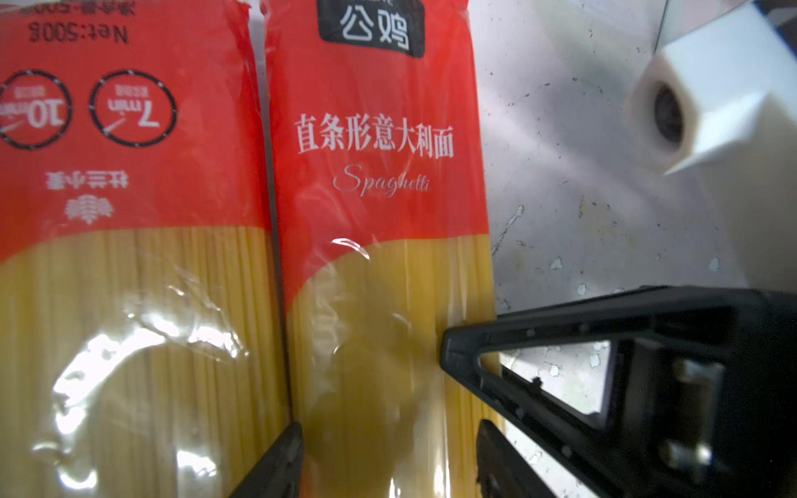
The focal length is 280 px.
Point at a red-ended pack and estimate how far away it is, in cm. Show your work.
Location: (379, 172)
Endpoints: (282, 255), (490, 239)
Apparent size = √((490 − 282)² + (255 − 239)²) = 209 px
True size ≈ 7.9 cm
Distance from the camera = focal length × true size / apparent size = 280 × 7.9 / 209 = 10.6 cm
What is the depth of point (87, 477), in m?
0.08
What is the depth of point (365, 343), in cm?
9.4
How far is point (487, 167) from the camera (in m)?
0.15
